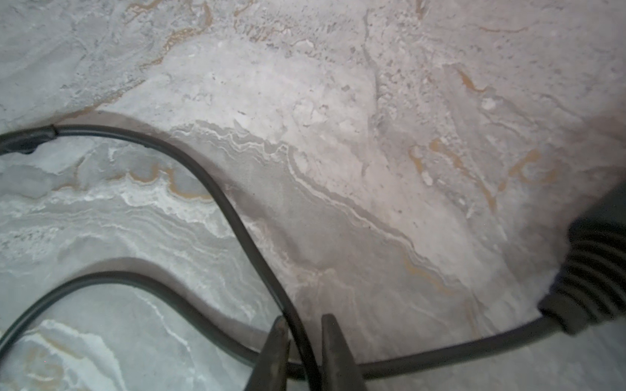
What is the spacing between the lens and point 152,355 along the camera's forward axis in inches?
4.33

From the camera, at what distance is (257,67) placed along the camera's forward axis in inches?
4.96

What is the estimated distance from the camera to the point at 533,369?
0.096m

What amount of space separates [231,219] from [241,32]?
0.302ft

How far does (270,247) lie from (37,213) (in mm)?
124

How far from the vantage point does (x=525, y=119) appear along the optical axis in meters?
0.109

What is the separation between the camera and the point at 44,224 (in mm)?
124

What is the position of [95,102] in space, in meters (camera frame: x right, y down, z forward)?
(-0.118, -0.047, 0.132)

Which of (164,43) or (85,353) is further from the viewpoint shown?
(164,43)

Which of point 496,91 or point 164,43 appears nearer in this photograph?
point 496,91

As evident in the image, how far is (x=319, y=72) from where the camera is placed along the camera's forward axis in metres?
0.122

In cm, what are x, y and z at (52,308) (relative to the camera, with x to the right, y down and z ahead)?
(-12.3, 5.0, 11.8)

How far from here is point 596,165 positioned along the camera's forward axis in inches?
4.10

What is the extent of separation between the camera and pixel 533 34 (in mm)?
114

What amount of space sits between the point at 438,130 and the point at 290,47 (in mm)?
81

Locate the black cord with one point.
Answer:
(234, 217)

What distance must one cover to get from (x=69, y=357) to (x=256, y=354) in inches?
3.43
